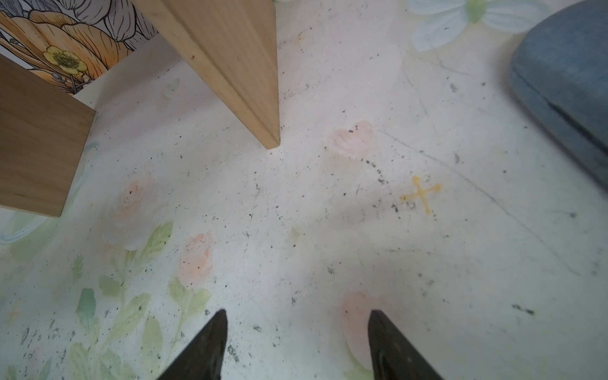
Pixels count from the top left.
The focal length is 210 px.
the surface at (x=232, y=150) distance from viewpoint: 22.9 cm.
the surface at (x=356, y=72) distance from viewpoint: 19.7 cm.
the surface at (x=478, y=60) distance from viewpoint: 15.8 cm.
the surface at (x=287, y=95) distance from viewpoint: 22.1 cm.
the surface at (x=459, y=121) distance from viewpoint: 15.0 cm.
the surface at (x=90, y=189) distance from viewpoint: 32.2 cm.
